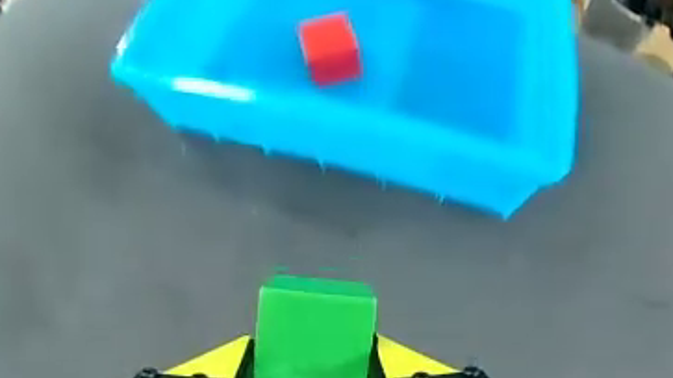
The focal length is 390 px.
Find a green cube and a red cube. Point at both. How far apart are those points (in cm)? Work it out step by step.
Green cube: pixel (314, 338), depth ≈ 10.0 cm
Red cube: pixel (330, 49), depth ≈ 20.5 cm
Gap in the image plane ≈ 12.0 cm
Depth gap = 20.5 − 10.0 = 10.5 cm
Distance = √(gap in the image plane² + depth gap²) = √(12.0² + 10.5²) = 15.9 cm
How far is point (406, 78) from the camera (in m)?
0.227
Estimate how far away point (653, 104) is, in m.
0.198
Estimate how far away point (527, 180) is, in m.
0.146
